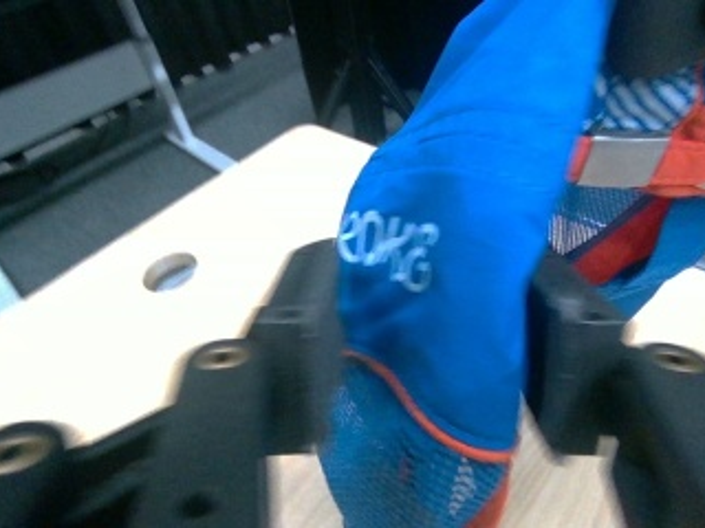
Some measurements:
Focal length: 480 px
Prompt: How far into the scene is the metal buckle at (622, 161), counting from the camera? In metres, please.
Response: 0.123

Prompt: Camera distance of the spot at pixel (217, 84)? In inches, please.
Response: 84.5

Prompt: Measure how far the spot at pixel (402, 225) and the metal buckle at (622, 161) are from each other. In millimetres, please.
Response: 70

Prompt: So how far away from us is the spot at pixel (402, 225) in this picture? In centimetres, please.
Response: 9.6

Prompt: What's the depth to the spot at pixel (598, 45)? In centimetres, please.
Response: 9.4

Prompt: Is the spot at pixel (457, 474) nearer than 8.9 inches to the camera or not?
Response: yes

